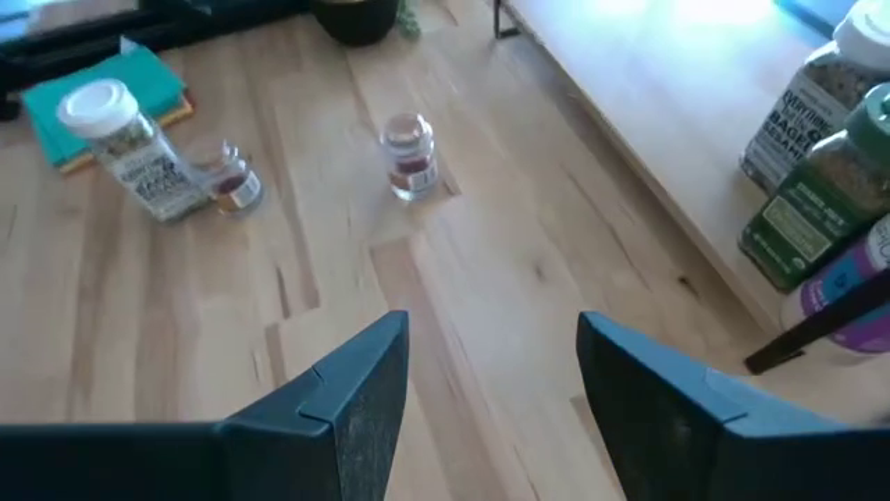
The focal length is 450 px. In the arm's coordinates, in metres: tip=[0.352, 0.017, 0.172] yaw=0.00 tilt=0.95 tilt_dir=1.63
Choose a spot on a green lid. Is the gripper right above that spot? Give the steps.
Green lid: at (867, 124)
Going straight down, the gripper lands at: (496, 458)
Error right in the image ≈ 0.157 m
Error up in the image ≈ 0.101 m
Image right, in the arm's axes = (cos(yaw), sin(yaw)) = (cos(0.00), sin(0.00)) = (1.000, 0.000)
Image up, in the arm's axes = (-sin(yaw), cos(yaw)) = (0.000, 1.000)
Move = error right * image right + error up * image up = 0.157 * (1.000, 0.000) + 0.101 * (0.000, 1.000) = (0.157, 0.101) m
New position = tip + move = (0.352, 0.017) + (0.157, 0.101) = (0.509, 0.118) m
Length of the move = sqrt(0.157^2 + 0.101^2) = 0.187 m
Lined up (within 0.02 m)? 0.187 >= 0.02, so no
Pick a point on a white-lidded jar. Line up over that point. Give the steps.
White-lidded jar: at (98, 112)
Going straight down, the gripper lands at: (496, 458)
Error right in the image ≈ -0.250 m
Error up in the image ≈ 0.192 m
Image right, in the arm's axes = (cos(yaw), sin(yaw)) = (cos(0.00), sin(0.00)) = (1.000, 0.000)
Image up, in the arm's axes = (-sin(yaw), cos(yaw)) = (0.000, 1.000)
Move = error right * image right + error up * image up = -0.250 * (1.000, 0.000) + 0.192 * (0.000, 1.000) = (-0.250, 0.192) m
New position = tip + move = (0.352, 0.017) + (-0.250, 0.192) = (0.102, 0.209) m
Length of the move = sqrt((-0.250)^2 + 0.192^2) = 0.315 m
Lined up already (within 0.02 m)? 0.315 >= 0.02, so no
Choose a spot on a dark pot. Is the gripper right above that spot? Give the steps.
Dark pot: at (356, 21)
Going straight down, the gripper lands at: (496, 458)
Error right in the image ≈ -0.122 m
Error up in the image ≈ 0.404 m
Image right, in the arm's axes = (cos(yaw), sin(yaw)) = (cos(0.00), sin(0.00)) = (1.000, 0.000)
Image up, in the arm's axes = (-sin(yaw), cos(yaw)) = (0.000, 1.000)
Move = error right * image right + error up * image up = -0.122 * (1.000, 0.000) + 0.404 * (0.000, 1.000) = (-0.122, 0.404) m
New position = tip + move = (0.352, 0.017) + (-0.122, 0.404) = (0.230, 0.421) m
Length of the move = sqrt((-0.122)^2 + 0.404^2) = 0.422 m
Lined up (within 0.02 m)? 0.422 >= 0.02, so no
